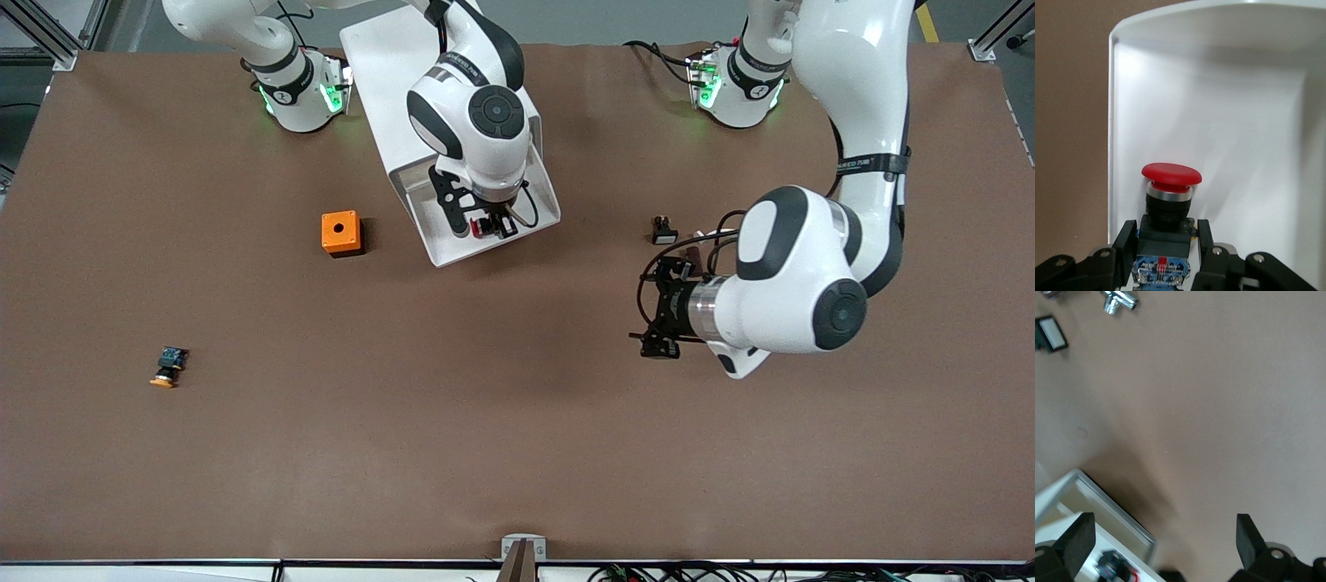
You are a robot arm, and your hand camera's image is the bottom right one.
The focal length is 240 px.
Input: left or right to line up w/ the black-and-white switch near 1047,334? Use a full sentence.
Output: In this image, the black-and-white switch near 1047,334 sits on the gripper's left.
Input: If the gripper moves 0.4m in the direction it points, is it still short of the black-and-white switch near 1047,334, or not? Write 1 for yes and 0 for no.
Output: 0
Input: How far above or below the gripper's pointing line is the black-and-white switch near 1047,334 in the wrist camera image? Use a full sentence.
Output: Measured in the wrist cam image, the black-and-white switch near 1047,334's vertical distance from the end effector's aim line is 0.196m up.
